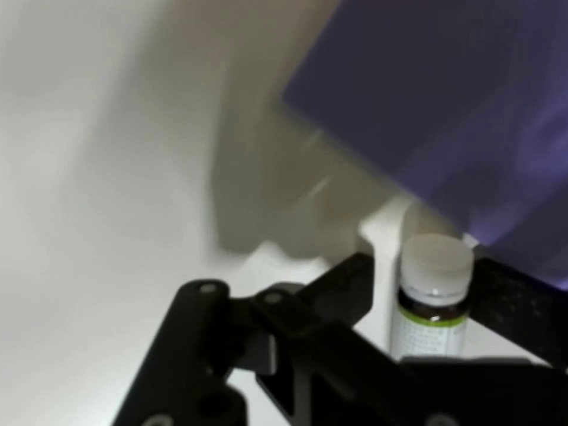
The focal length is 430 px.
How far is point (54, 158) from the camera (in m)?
0.137
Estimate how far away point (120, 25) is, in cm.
12.0
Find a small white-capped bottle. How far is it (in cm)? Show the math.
Location: (432, 308)
Opposite edges: (397, 294), (468, 303)
Span in the image = √((468 − 397)² + (303 − 294)²) = 72 px
Real span ≈ 2.3 cm
Distance from the camera = focal length × real span ÷ span in the image = 430 × 2.3 ÷ 72 = 13.7 cm
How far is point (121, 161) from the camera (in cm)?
13.7
